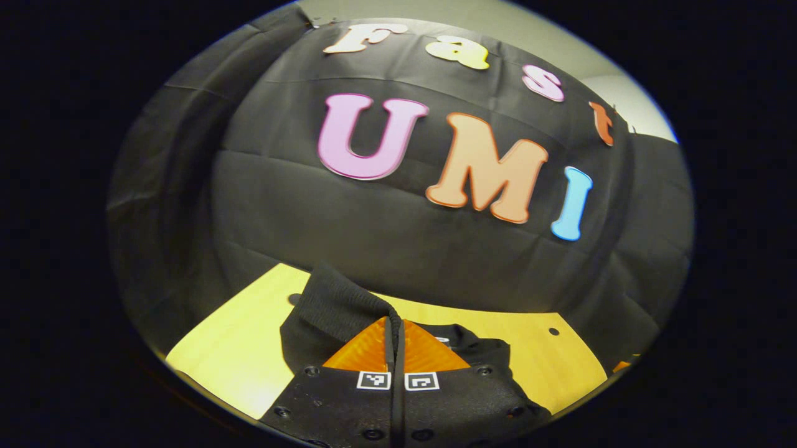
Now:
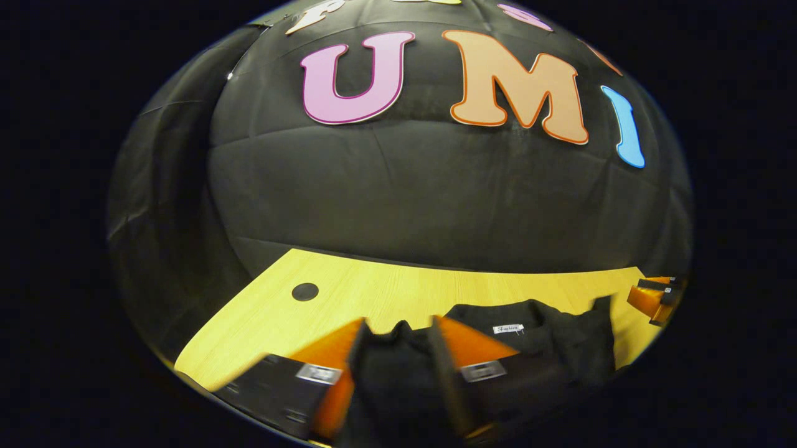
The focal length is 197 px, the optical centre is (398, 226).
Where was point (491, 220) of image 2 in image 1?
[436, 269]
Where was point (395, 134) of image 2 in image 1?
[383, 197]
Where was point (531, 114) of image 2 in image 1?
[485, 199]
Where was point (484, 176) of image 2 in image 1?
[438, 239]
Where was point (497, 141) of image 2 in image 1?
[454, 217]
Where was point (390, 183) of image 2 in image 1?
[370, 232]
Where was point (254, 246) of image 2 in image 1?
[240, 252]
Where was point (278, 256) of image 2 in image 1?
[267, 267]
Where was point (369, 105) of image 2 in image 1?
[370, 169]
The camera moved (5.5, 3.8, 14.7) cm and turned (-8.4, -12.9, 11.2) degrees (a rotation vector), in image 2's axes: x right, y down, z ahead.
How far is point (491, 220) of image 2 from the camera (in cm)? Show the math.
Same point in image 1: (436, 269)
Lens distortion: small
With the camera's turn undone = (436, 269) rotated by (8.4, 12.9, -11.2) degrees = (489, 229)
Shift in y = 229 − 220 = 9 px, too small to triangulate
Depth ≈ 36.0 cm
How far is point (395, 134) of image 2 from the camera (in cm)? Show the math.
Same point in image 1: (383, 197)
Lens distortion: too large to triangulate
Depth ≈ 32.7 cm
